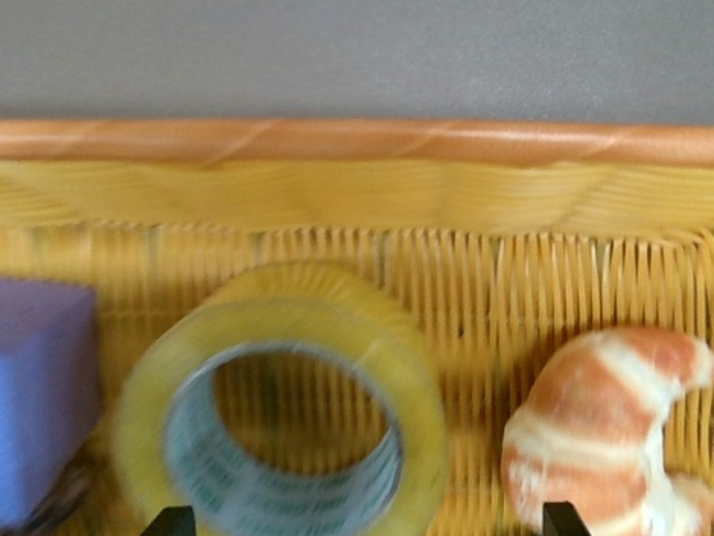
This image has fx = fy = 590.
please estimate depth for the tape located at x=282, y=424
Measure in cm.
~24.9 centimeters
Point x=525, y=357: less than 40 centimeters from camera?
yes
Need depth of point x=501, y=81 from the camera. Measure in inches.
~8.6 inches
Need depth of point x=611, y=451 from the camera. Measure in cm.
~19.3 centimeters
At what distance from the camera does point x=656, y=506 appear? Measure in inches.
~7.9 inches
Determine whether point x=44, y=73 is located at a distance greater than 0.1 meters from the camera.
yes
